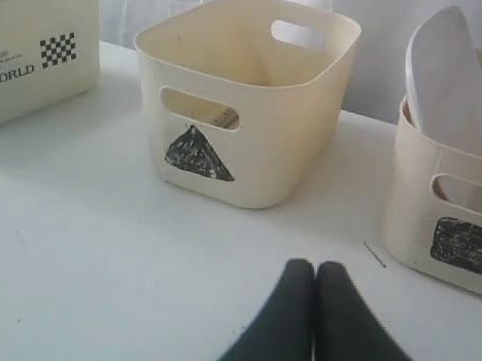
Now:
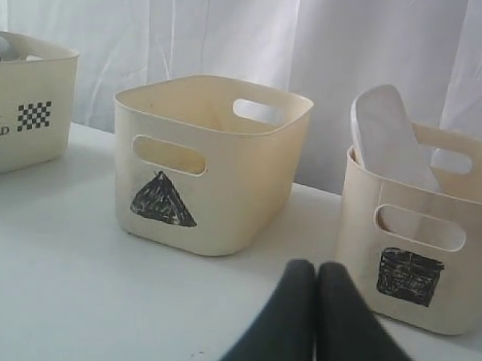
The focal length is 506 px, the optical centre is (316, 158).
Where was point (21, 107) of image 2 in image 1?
[42, 42]
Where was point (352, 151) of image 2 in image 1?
[406, 106]
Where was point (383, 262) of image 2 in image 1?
[438, 231]
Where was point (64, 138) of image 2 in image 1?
[95, 69]
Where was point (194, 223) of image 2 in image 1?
[231, 178]
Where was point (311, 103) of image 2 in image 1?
[359, 29]
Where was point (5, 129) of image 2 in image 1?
[30, 67]
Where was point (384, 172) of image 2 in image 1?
[443, 122]
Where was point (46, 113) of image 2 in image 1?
[71, 45]
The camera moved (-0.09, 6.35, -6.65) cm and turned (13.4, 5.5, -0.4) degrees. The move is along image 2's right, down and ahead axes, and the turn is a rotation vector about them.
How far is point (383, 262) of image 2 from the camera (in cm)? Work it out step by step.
In image 1: (438, 231)
Lens distortion: small
With the camera's turn undone = (438, 231) rotated by (-13.4, -5.5, 0.4) degrees = (393, 357)
Shift in y = 357 - 262 = 95 px
Pixels from centre = 357 - 158 = 199 px
Depth = (focal length * move down - pixels from centre * move ahead) / shift = (506 * 6.35 - 199 * (-6.65)) / 95 = (3213.1 - (-1323.35)) / 95 = 4536.45 / 95 = 47.8 cm
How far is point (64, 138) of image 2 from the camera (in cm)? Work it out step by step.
In image 1: (95, 69)
Lens distortion: small
With the camera's turn undone = (95, 69) rotated by (-13.4, -5.5, 0.4) degrees = (38, 185)
Shift in y = 185 - 138 = 47 px
Pixels from centre = 185 - 158 = 27 px
Depth = (focal length * move down - pixels from centre * move ahead) / shift = (506 * 6.35 - 27 * (-6.65)) / 47 = (3213.1 - (-179.55)) / 47 = 3392.65 / 47 = 72.2 cm
